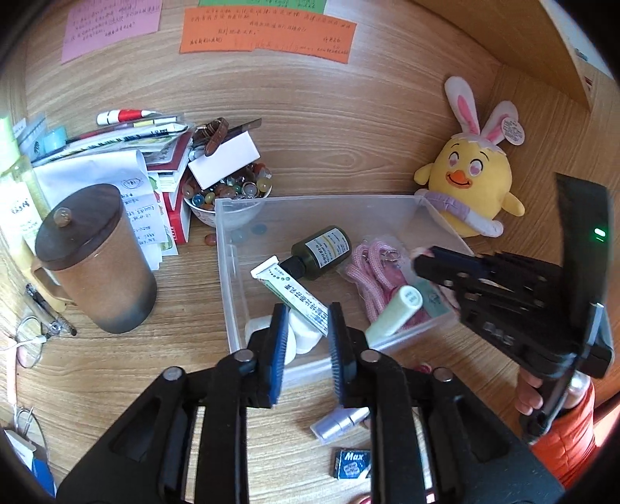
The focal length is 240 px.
- how far away is the spot at (459, 362) from the spot at (474, 215)
Give it in millimetres.
= 206
- Work out how far the spot at (137, 296) is from the camera's viewpoint. Give it in millimetres.
= 163
- What's the depth of the spot at (474, 215) in this frame? Give it in millimetres.
= 286
- The spot at (325, 87) from the spot at (195, 318), distance? Give it in millimetres.
= 310
- Would you say the spot at (256, 209) is behind the spot at (325, 87), depth-wise, from the camera's view?
= no
- need distance the spot at (222, 77) to the spot at (137, 296)
Give it in millimetres.
= 252
